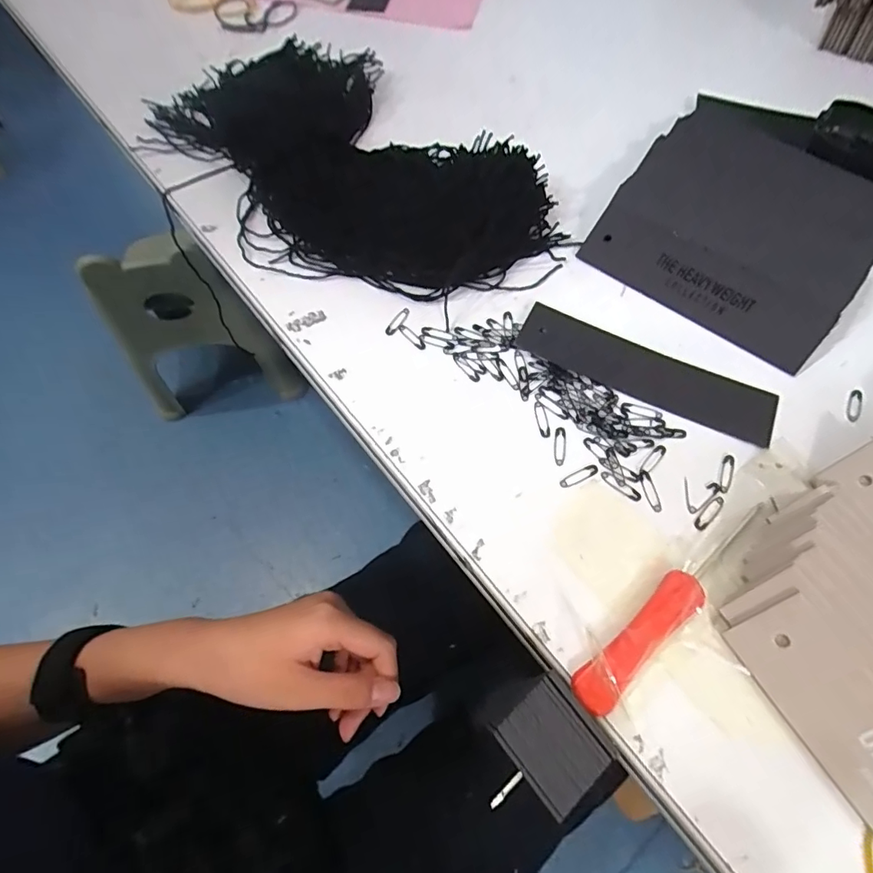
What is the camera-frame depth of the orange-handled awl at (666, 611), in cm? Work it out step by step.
Opposite edges: (763, 506), (581, 703)
True span parallel to the image plane ~ 10.5 cm
Span in pixels = sqrt((763 - 581)**2 + (703 - 506)**2) = 268 px
Focal length ~ 500 px
Distance = focal length * true span / span in pixels = 500 * 10.5 / 268 = 19.6 cm
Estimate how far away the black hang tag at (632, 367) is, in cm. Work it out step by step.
Opposite edges: (521, 326), (773, 424)
True span parallel to the image plane ~ 13.3 cm
Span in pixels = sqrt((773 - 521)**2 + (424 - 326)**2) = 270 px
Distance = focal length * true span / span in pixels = 500 * 13.3 / 270 = 24.6 cm
